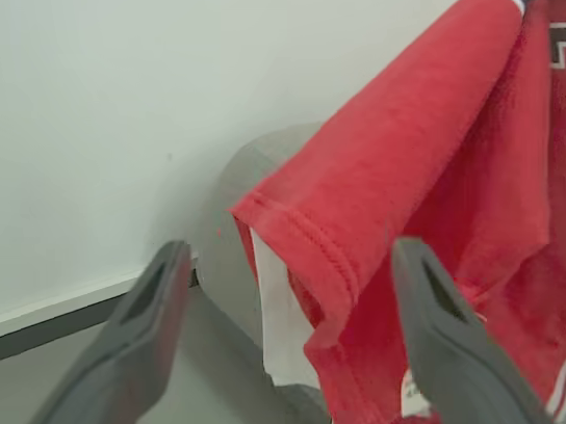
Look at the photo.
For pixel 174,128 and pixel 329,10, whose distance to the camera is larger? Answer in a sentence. That's pixel 329,10.
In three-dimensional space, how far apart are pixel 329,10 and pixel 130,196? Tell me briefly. 16.2 in or so.
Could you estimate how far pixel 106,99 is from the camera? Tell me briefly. Maybe 23.1 in.
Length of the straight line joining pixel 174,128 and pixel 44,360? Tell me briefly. Straight line: 13.7 in.
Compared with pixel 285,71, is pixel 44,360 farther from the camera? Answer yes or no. no
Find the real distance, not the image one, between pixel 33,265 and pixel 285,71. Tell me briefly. About 17.4 in apart.
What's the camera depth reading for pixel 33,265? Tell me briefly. Close to 24.3 in.
